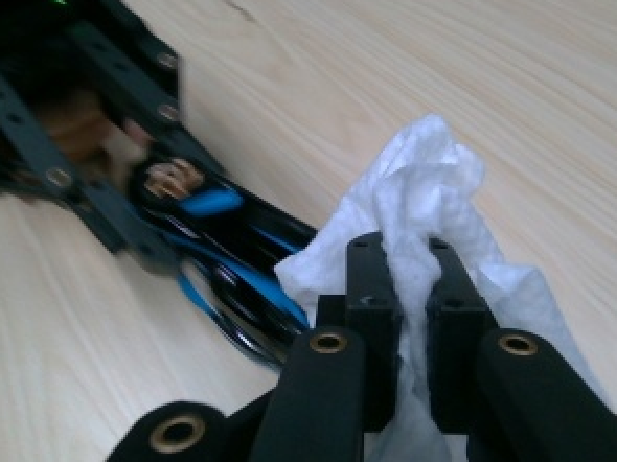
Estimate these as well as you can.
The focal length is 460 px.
Query: Which is nearer to us in this shot, the spot at (601,80) or the crumpled white wipe near (425,201)? Format: JSON
Result: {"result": "crumpled white wipe near (425,201)"}
Query: Is it the spot at (143,253) or the spot at (70,279) that's closer to the camera? Format: JSON
Result: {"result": "spot at (143,253)"}
Query: Is the spot at (304,270) nearer than 20cm to the camera or not? Format: JSON
Result: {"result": true}
Query: i need the depth for the spot at (553,203)
Give it in cm. Format: JSON
Result: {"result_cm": 21}
Query: whether the spot at (325,132) is farther from the viewer than the spot at (590,245)
Format: JSON
Result: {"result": true}
Query: What is the distance between the spot at (601,80) and the spot at (70,279), measured point to point (cm)? Format: JSON
Result: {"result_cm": 30}
